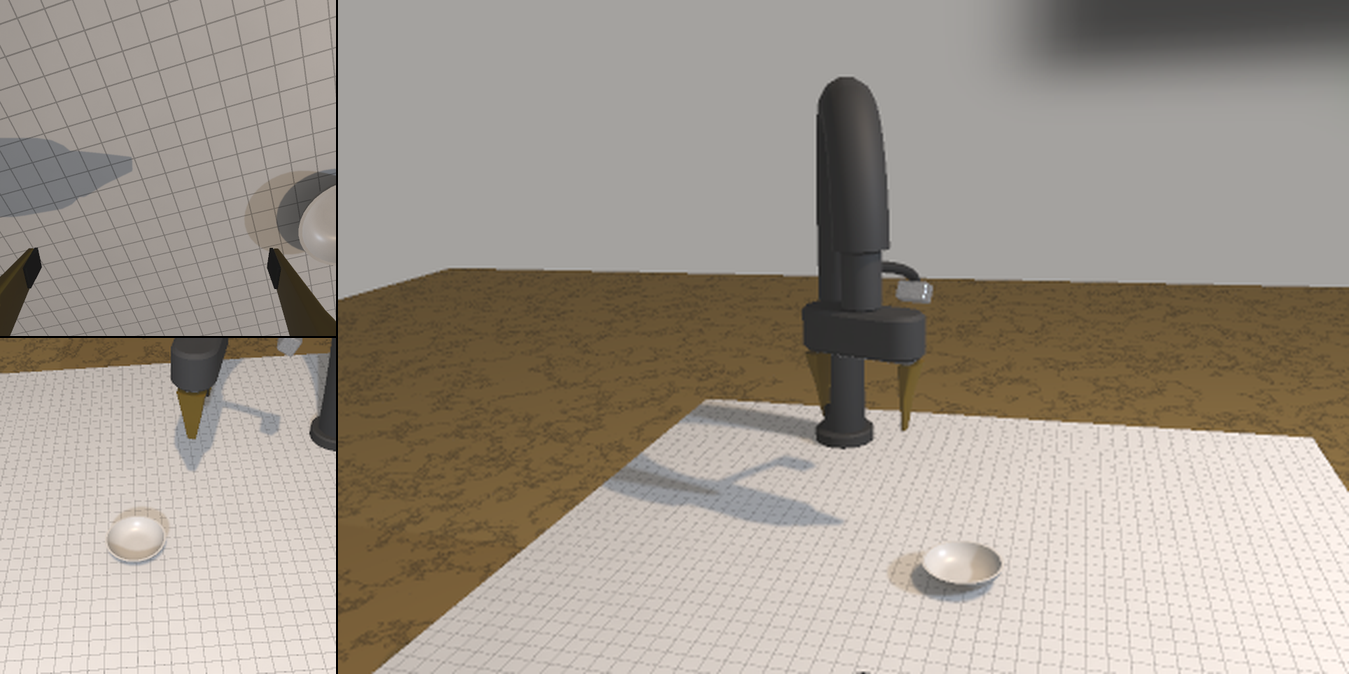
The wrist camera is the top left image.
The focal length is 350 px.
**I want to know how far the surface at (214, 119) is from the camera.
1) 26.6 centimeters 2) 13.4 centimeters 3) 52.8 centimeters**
1

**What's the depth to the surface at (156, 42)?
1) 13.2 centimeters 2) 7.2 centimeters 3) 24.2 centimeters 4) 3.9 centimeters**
3

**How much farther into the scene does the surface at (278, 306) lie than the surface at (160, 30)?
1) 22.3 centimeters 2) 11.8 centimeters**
2

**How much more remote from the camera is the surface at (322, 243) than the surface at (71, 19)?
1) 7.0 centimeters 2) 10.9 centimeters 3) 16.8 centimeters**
1

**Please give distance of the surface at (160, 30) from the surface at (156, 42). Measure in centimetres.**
0.9 centimeters

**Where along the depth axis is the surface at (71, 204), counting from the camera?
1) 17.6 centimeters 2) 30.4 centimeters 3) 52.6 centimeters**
2

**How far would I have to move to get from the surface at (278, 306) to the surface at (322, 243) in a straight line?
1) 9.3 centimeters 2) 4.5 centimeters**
1

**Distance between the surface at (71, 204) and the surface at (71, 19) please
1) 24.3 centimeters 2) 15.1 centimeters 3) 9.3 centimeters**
2

